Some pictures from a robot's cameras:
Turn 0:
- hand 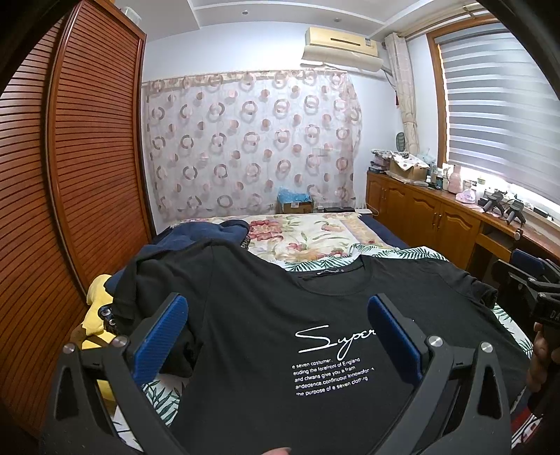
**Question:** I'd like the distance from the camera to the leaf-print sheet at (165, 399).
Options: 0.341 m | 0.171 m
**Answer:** 0.171 m

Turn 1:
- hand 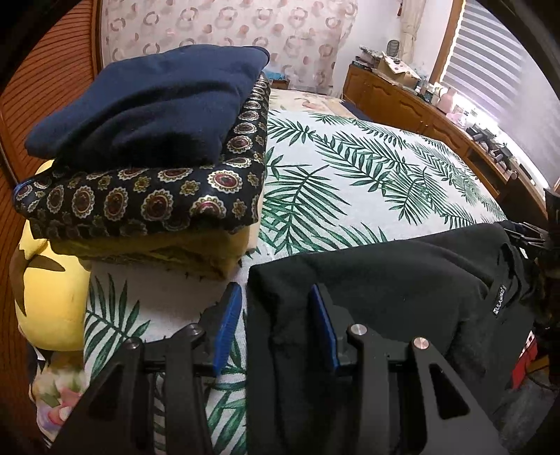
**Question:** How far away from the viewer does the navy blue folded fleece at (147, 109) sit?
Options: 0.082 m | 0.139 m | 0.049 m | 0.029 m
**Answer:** 0.082 m

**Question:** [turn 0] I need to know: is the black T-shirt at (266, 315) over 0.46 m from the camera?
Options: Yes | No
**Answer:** No

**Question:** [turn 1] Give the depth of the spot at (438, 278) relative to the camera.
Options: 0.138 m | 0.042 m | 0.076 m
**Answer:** 0.138 m

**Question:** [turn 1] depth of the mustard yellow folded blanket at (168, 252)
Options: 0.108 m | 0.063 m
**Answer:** 0.108 m

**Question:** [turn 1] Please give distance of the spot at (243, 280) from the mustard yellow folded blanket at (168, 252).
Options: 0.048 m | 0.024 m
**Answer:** 0.048 m

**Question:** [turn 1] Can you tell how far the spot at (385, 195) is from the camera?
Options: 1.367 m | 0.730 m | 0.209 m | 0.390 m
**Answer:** 0.209 m

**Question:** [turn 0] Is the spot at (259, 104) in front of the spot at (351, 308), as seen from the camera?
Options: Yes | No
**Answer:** No

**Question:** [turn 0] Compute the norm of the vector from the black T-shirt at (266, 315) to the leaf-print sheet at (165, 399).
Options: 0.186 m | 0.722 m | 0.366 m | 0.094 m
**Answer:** 0.186 m

